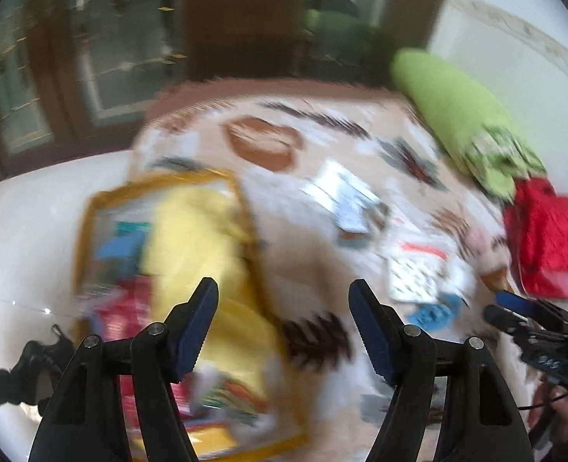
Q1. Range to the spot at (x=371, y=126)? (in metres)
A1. 0.45

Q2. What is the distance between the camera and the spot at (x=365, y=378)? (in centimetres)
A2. 21

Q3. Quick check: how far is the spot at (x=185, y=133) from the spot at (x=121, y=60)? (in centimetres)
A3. 72

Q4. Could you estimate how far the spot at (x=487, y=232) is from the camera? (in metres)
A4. 0.35

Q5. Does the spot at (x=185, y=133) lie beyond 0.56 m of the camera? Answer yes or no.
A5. No

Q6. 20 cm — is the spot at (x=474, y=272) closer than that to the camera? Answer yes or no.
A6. No

